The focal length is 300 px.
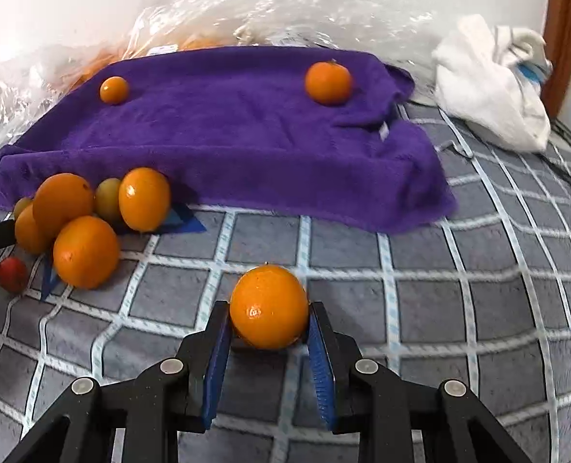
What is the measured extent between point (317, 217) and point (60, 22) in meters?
0.63

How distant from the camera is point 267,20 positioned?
0.32 meters

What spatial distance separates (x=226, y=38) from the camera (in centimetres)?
34.2

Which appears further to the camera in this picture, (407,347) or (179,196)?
(179,196)

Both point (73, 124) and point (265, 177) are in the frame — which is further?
point (73, 124)

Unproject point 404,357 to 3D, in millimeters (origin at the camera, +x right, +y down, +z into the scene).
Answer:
(52, 54, 114)

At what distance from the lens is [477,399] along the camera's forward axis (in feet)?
0.19

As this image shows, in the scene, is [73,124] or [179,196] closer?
[179,196]

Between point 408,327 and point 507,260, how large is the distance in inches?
3.09

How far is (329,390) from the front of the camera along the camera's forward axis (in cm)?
7.1

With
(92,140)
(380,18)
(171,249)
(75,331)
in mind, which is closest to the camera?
(75,331)

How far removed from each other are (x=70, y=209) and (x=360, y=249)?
0.16 metres

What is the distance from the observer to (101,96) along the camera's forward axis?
261mm

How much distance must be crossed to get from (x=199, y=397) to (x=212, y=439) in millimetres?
47

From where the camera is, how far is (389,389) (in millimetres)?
66

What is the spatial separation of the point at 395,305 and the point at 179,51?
34.3 centimetres

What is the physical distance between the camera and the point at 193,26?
34.0cm

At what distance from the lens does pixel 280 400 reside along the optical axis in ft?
0.34

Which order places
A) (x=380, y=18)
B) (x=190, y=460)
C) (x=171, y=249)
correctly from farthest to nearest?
(x=380, y=18)
(x=171, y=249)
(x=190, y=460)

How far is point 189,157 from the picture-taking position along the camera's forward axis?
15.4 cm

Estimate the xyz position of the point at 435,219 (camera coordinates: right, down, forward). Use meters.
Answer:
(0.090, -0.007, 0.163)

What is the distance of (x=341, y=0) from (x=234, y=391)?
428 millimetres

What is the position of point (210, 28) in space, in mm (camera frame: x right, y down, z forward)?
(-103, -290, 343)
